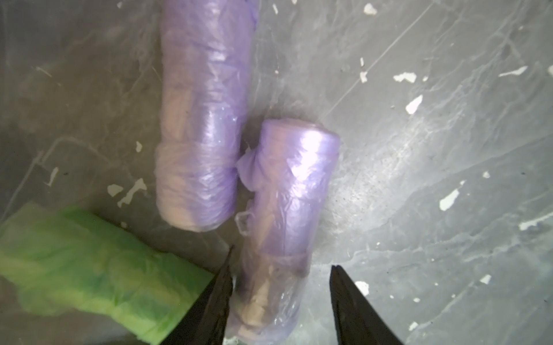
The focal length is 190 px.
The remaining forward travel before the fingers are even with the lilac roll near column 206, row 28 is 0.019 m.
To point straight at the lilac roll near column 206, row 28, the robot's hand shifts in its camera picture up.
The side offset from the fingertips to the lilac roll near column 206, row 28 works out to 0.025 m to the left.
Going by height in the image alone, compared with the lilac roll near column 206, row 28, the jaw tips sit lower.
